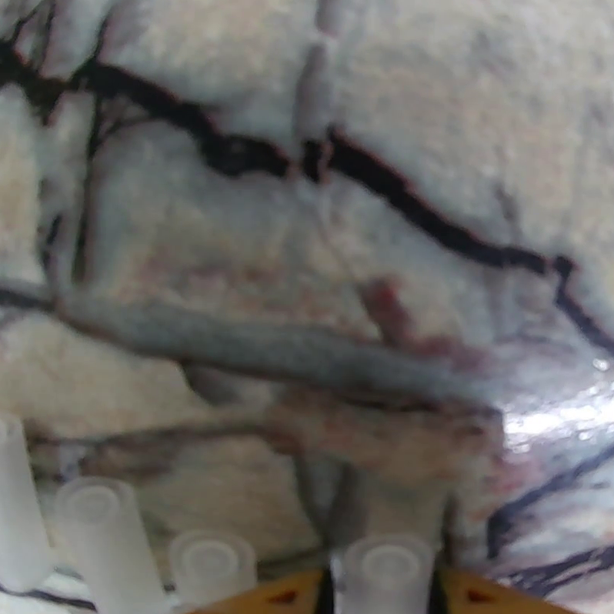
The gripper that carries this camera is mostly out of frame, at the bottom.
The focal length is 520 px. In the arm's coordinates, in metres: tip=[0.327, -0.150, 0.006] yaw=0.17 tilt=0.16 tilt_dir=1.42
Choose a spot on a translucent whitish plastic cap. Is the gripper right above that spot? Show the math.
Translucent whitish plastic cap: at (215, 565)
Where the gripper would land: (356, 571)
Gap right in the image: about -0.025 m
Gap up in the image: about 0.008 m
Image right, in the arm's axes = (cos(yaw), sin(yaw)) = (cos(0.17), sin(0.17)) = (0.986, 0.169)
Image up, in the arm's axes = (-sin(yaw), cos(yaw)) = (-0.169, 0.986)
Move = gap right * image right + gap up * image up = -0.025 * (0.986, 0.169) + 0.008 * (-0.169, 0.986) = (-0.026, 0.004) m
New position = tip + move = (0.327, -0.150) + (-0.026, 0.004) = (0.301, -0.146) m
Length of the move = sqrt((-0.026)^2 + 0.004^2) = 0.026 m
Lined up (within 0.02 m)? 0.026 >= 0.02, so no
